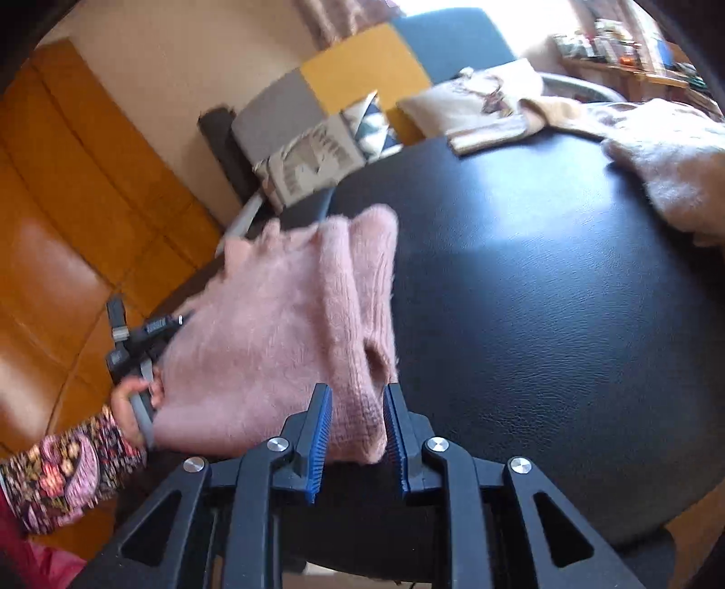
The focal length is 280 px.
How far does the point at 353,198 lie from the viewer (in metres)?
0.382

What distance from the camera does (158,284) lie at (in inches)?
37.86

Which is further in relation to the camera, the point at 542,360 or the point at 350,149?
the point at 350,149

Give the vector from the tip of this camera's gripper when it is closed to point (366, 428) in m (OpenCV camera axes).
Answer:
(0.004, 0.018, 0.000)

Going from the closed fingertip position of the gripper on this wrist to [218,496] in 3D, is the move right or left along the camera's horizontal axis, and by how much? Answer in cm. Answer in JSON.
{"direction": "left", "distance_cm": 4.2}

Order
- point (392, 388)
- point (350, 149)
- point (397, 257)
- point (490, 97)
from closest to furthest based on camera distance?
1. point (392, 388)
2. point (397, 257)
3. point (490, 97)
4. point (350, 149)

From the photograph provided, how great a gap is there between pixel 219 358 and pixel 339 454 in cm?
14.5

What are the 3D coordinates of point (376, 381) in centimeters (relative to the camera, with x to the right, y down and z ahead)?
(1.1, 3.7, 15.7)

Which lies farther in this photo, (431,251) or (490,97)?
(490,97)

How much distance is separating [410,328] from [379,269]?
48 mm

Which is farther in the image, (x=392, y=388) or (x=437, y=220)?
(x=437, y=220)

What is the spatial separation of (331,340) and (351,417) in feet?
0.165

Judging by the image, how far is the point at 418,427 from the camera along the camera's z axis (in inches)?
3.53

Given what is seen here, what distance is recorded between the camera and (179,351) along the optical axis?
0.263 m

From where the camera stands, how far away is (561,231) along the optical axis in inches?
6.30

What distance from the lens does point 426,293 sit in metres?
0.199

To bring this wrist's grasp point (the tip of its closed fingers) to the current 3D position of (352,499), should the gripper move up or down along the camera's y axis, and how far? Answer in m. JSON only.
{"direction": "down", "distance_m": 0.065}

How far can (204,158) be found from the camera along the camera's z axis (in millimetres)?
1070

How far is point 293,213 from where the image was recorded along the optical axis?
18.95 inches

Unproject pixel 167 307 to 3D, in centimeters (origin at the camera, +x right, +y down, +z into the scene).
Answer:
(-54.0, -2.4, 67.0)

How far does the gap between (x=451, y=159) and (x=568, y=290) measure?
25.8 centimetres

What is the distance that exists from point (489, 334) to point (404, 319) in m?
0.063

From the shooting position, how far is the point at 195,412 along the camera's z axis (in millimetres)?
201

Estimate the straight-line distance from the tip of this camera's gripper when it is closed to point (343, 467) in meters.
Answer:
0.057

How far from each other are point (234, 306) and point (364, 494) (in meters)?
0.219

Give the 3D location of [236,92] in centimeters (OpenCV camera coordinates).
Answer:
(-52.3, -97.5, 84.1)

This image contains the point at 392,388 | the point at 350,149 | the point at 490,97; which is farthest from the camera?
the point at 350,149
